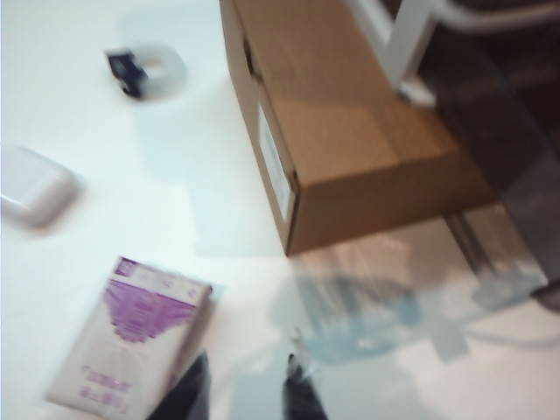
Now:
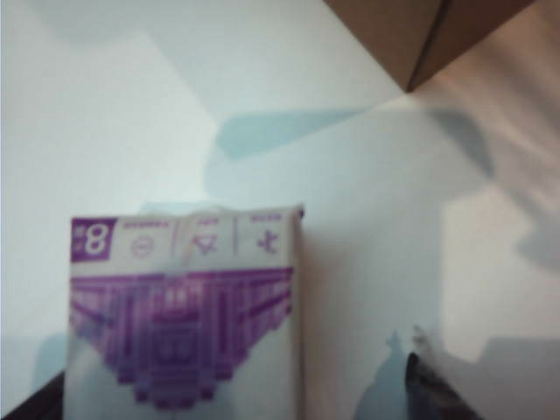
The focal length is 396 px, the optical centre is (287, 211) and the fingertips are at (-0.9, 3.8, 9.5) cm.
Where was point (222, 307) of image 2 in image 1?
[163, 310]
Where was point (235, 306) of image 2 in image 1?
[167, 311]
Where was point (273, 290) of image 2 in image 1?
[184, 311]
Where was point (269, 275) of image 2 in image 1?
[186, 305]
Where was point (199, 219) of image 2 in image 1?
[169, 274]
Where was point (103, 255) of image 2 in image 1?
[127, 275]
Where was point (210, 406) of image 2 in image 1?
[142, 345]
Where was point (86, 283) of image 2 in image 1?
[115, 282]
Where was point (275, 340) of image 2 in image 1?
[176, 330]
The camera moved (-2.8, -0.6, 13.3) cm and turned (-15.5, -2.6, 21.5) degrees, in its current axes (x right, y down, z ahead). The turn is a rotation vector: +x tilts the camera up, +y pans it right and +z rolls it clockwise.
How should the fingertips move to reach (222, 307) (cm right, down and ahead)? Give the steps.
In image 1: (163, 310)
Lens distortion: small
Corrected for the turn = (163, 310) rotated by (15.5, 2.6, -21.5) degrees = (210, 236)
Disparity in y = 236 - 307 = -71 px
Pixels from centre = 236 - 211 = 25 px
Depth = (focal length * move down - pixels from centre * move ahead) / disparity = (396 * (-0.6) - 25 * 13.3) / (-71) = (-237.6 - 332.5) / (-71) = -570.1 / (-71) = 8.0 cm
Right of the camera = (x - centre x) * depth / focal length = (222 - 287) * 8.0 / 396 = -1.3 cm
Down from the camera = (y - centre y) * depth / focal length = (307 - 211) * 8.0 / 396 = 1.9 cm
From the fingertips = (right, down, depth) - fingertips = (-1.3, 1.9, 8.0) - (-0.9, 3.8, 9.5) = (-0.4, -1.9, -1.5) cm
Between the fingers? no
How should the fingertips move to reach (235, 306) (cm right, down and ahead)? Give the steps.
In image 1: (167, 311)
Lens distortion: small
Corrected for the turn = (167, 311) rotated by (15.5, 2.6, -21.5) degrees = (214, 235)
Disparity in y = 235 - 306 = -71 px
Pixels from centre = 235 - 211 = 24 px
Depth = (focal length * move down - pixels from centre * move ahead) / disparity = (396 * (-0.6) - 24 * 13.3) / (-71) = (-237.6 - 319.2) / (-71) = -556.8 / (-71) = 7.8 cm
Right of the camera = (x - centre x) * depth / focal length = (235 - 287) * 7.8 / 396 = -1.0 cm
Down from the camera = (y - centre y) * depth / focal length = (306 - 211) * 7.8 / 396 = 1.9 cm
From the fingertips = (right, down, depth) - fingertips = (-1.0, 1.9, 7.8) - (-0.9, 3.8, 9.5) = (-0.1, -1.9, -1.7) cm
Between the fingers? no
